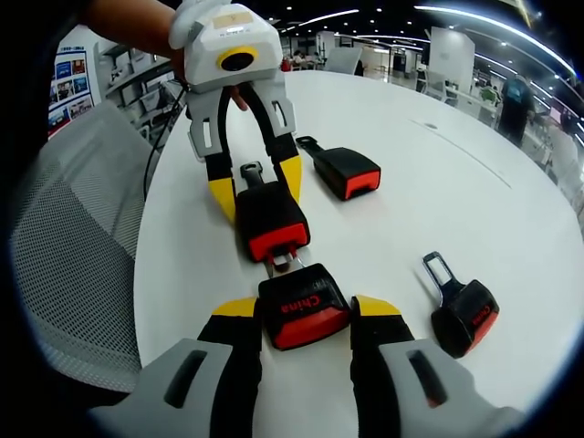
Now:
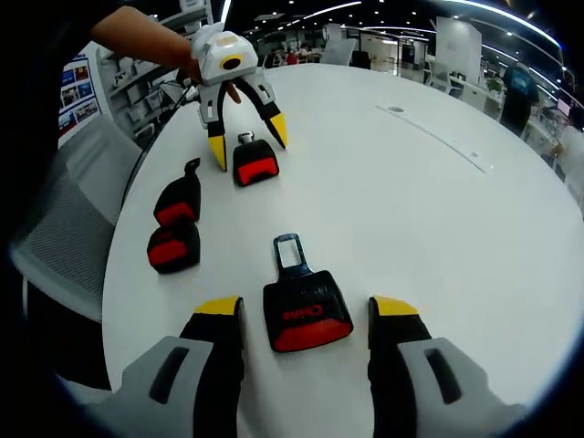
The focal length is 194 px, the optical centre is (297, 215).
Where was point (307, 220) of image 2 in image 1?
[426, 235]
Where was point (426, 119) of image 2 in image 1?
[454, 137]
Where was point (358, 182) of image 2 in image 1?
[443, 199]
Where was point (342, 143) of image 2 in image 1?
[410, 159]
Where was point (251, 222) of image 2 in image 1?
[379, 240]
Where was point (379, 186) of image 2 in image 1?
[456, 203]
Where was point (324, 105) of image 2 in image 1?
[365, 116]
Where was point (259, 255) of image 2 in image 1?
[405, 274]
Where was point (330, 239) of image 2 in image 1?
[449, 251]
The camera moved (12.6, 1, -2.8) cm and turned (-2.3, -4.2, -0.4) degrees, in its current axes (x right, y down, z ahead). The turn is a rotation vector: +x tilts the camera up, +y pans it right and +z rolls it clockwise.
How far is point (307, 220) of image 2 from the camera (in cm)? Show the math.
Same point in image 1: (426, 235)
Lens distortion: too large to triangulate
Depth by eye ≈ 17.4 cm
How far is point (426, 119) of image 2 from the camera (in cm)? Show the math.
Same point in image 1: (454, 137)
Lens distortion: too large to triangulate
Depth by eye ≈ 32.6 cm
